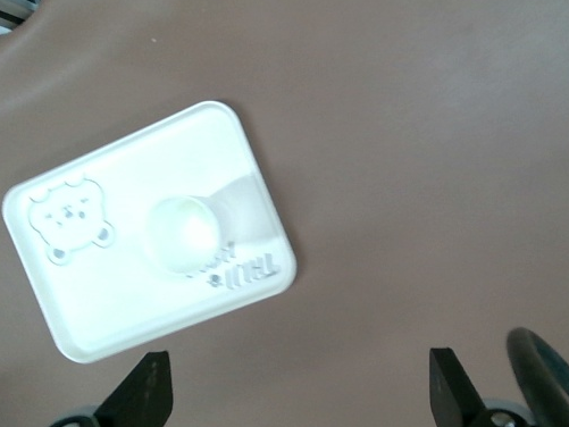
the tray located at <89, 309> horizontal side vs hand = Left
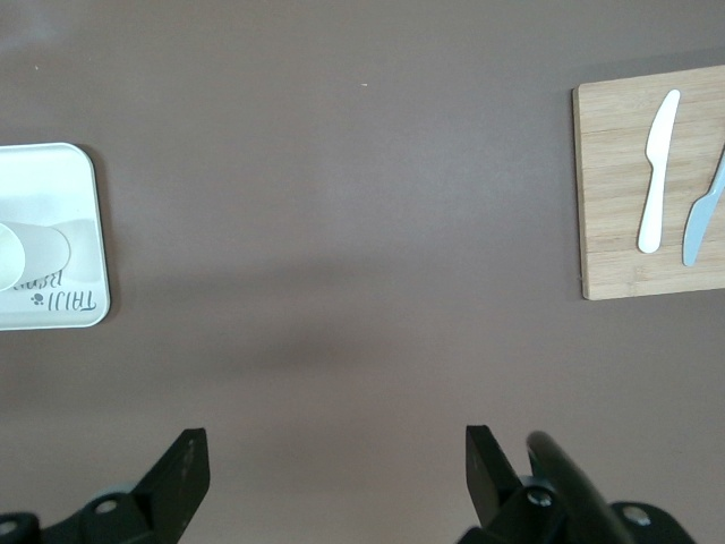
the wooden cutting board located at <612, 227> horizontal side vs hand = Right
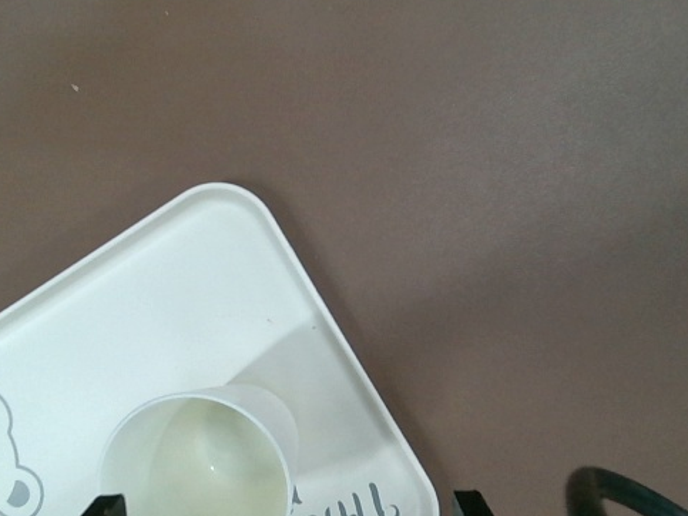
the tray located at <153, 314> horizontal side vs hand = Left
